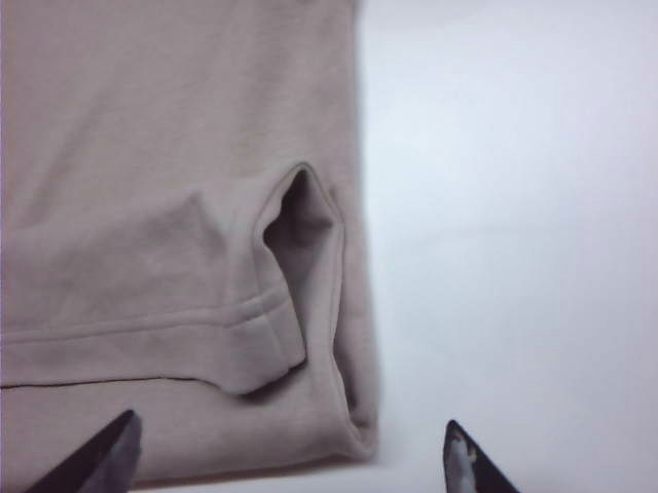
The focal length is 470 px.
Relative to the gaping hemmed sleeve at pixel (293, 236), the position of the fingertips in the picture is lower.
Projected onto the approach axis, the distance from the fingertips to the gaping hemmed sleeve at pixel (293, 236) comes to 3 in.
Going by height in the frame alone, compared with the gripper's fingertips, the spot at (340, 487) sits lower.
